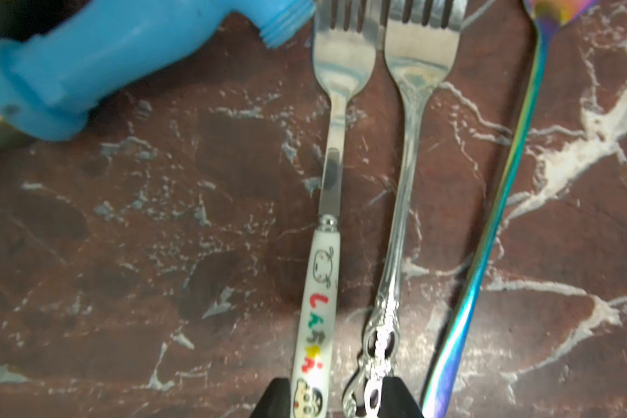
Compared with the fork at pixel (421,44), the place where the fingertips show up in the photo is lower.
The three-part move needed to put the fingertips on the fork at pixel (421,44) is 3.2 cm to the right, 9.4 cm up and 6.1 cm forward.
